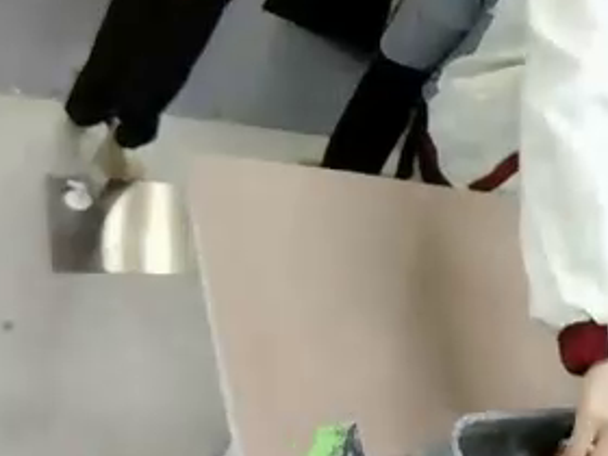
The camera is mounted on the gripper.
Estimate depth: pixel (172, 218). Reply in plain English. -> From where the picture was taken, pixel (172, 218) is about 1.86m away.
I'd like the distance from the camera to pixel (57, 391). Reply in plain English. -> The depth of pixel (57, 391) is 1.47m.
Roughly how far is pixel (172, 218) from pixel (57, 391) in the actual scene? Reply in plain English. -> The distance of pixel (172, 218) from pixel (57, 391) is about 0.55m.
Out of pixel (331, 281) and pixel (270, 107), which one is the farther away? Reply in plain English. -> Of pixel (331, 281) and pixel (270, 107), the camera is farther from pixel (270, 107).
